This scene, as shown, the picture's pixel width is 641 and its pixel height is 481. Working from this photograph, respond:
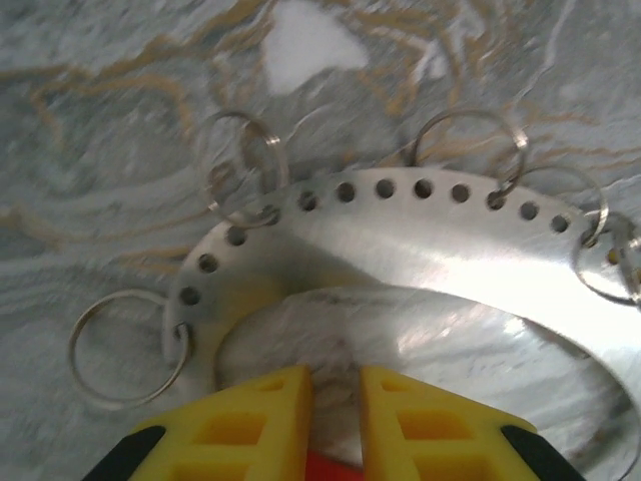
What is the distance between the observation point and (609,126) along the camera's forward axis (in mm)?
96

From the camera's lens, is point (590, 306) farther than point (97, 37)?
Yes

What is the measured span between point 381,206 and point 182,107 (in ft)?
0.15

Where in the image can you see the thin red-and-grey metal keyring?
[401, 235]

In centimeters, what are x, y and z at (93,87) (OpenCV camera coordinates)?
(-4.6, -3.0, 7.7)

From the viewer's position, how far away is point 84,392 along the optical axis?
0.09 m

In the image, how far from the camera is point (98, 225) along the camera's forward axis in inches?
3.18

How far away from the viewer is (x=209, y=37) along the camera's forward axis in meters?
0.08

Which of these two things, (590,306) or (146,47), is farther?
(590,306)

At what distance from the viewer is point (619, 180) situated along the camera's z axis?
0.322 ft

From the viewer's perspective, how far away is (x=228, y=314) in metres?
0.09

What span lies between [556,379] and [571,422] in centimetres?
1.5

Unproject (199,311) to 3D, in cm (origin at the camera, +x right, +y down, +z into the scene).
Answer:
(-2.8, 1.5, 8.6)

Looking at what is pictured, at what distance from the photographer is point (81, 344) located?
84 millimetres

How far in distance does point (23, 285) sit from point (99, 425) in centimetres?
3.5

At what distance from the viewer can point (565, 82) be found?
0.09 m
